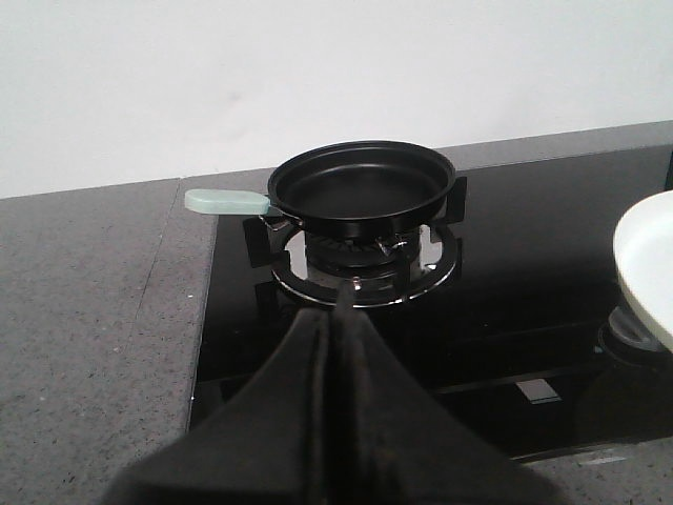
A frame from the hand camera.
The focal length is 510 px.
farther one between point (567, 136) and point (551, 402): point (567, 136)
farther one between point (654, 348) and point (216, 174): point (216, 174)
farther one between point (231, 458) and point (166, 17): point (166, 17)
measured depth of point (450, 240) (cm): 50.0
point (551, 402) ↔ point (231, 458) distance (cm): 32.4
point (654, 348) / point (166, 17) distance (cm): 60.4
